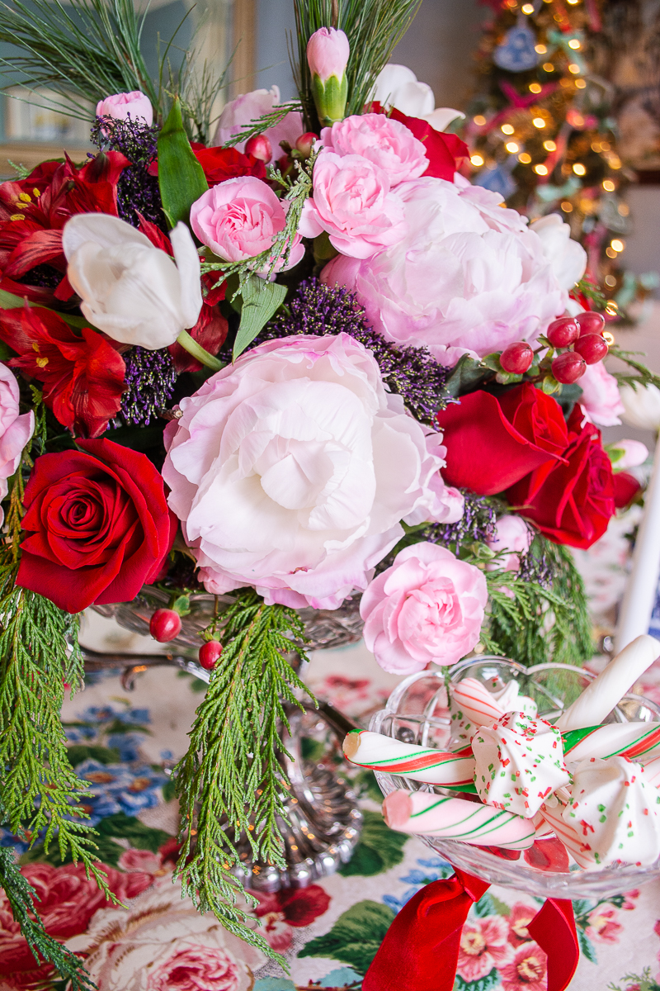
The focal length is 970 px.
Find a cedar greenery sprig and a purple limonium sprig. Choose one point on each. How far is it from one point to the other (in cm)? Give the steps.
Cedar greenery sprig: pixel (239, 758), depth ~ 48.0 cm
Purple limonium sprig: pixel (147, 385), depth ~ 45.9 cm
Gap across the image ~ 18.6 cm
Depth gap = 48.0 - 45.9 = 2.1 cm
Distance = sqrt(gap across the image**2 + depth gap**2) = sqrt(18.6**2 + 2.1**2) = 18.7 cm
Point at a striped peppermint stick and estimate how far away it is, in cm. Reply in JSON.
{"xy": [456, 821], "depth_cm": 40.3}
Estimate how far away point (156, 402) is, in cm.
46.1
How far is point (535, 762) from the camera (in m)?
0.410
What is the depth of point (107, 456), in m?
0.451
